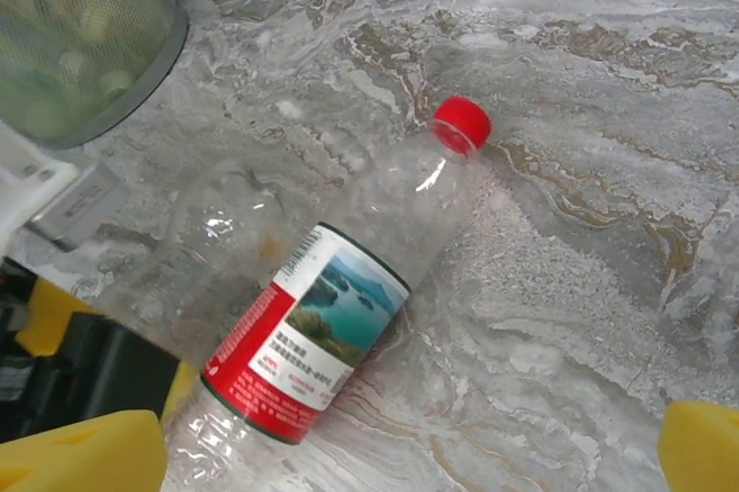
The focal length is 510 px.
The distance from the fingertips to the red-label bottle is 14.1 centimetres.
